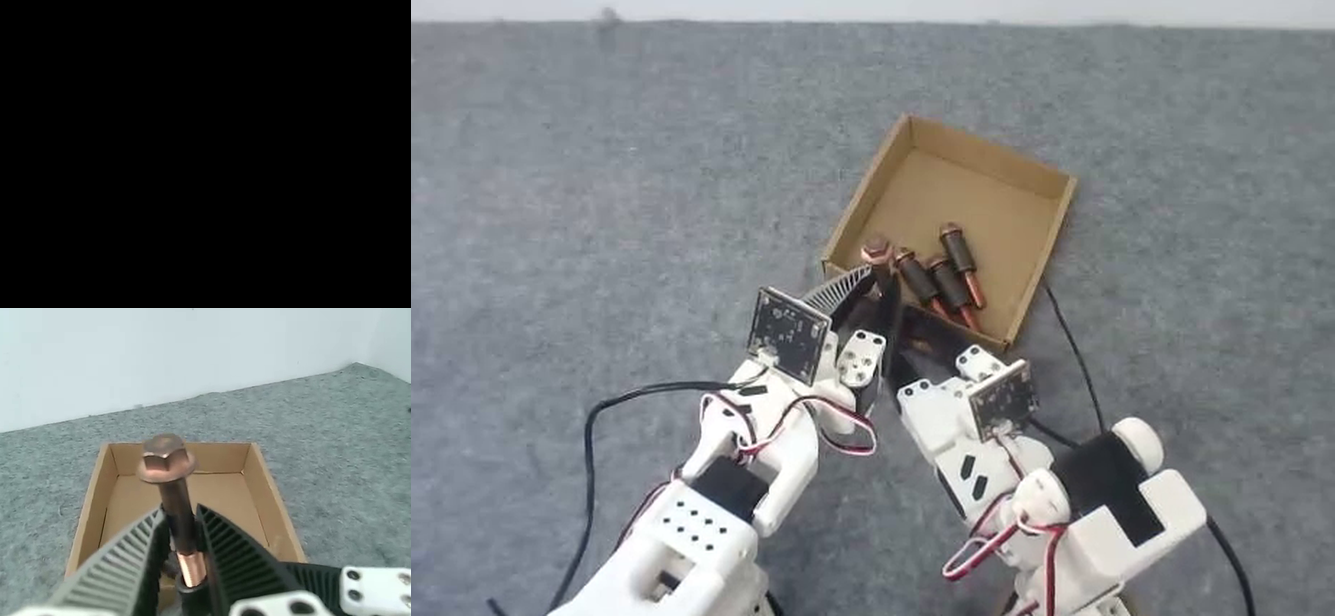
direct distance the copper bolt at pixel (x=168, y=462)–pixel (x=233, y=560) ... 4cm
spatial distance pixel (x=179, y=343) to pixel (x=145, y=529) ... 50cm
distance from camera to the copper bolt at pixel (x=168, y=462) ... 11cm
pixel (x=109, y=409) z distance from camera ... 56cm
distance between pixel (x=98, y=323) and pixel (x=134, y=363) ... 8cm
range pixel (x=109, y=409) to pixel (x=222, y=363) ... 23cm
